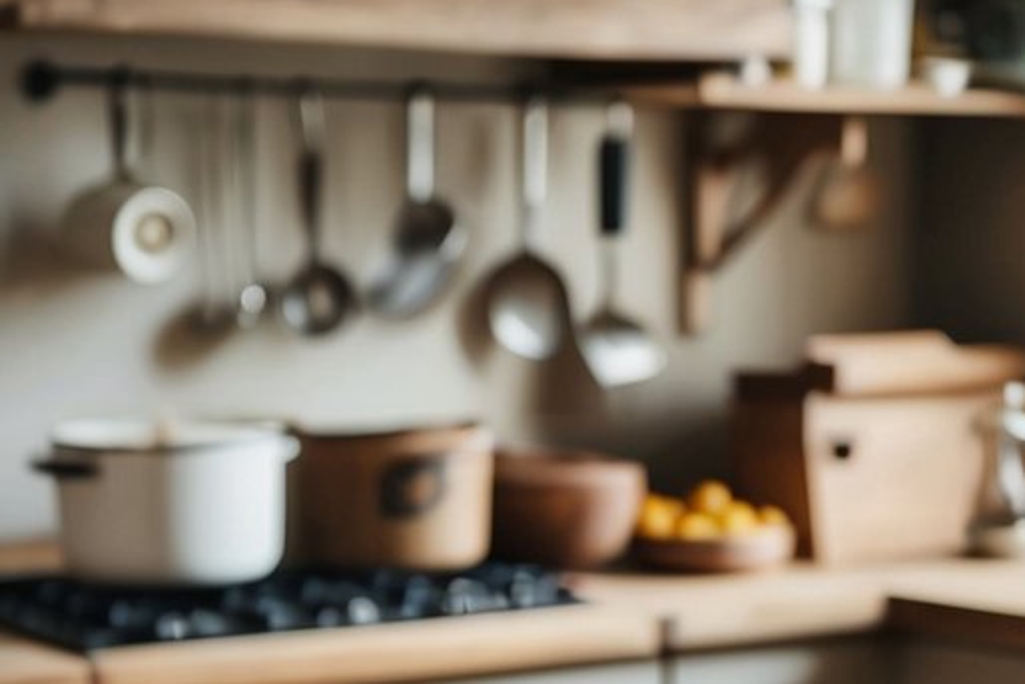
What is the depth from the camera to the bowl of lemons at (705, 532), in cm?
387.3
